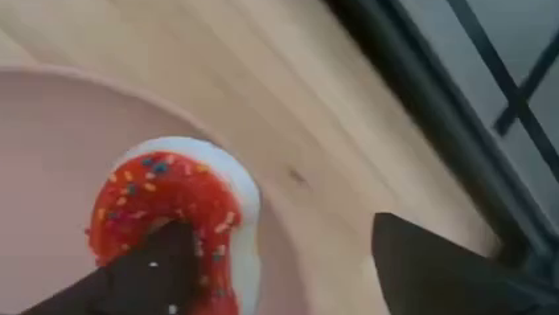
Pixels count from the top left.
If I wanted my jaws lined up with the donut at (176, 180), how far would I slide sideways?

Left by 2.7 centimeters

